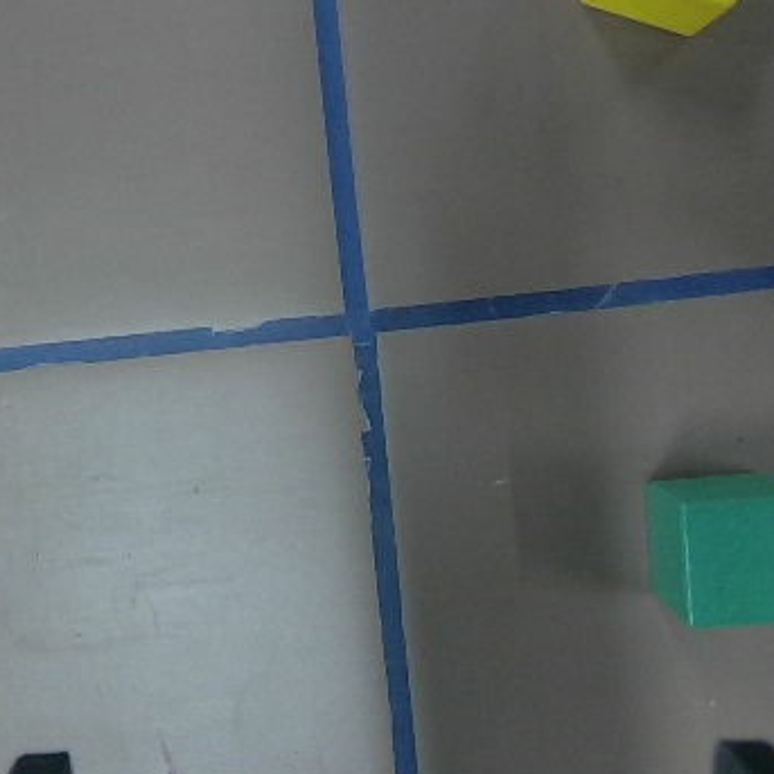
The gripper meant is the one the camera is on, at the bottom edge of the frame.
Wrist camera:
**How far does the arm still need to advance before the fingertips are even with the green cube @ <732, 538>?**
23.8 centimetres

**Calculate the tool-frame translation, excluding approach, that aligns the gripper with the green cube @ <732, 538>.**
14.9 centimetres right / 2.4 centimetres down

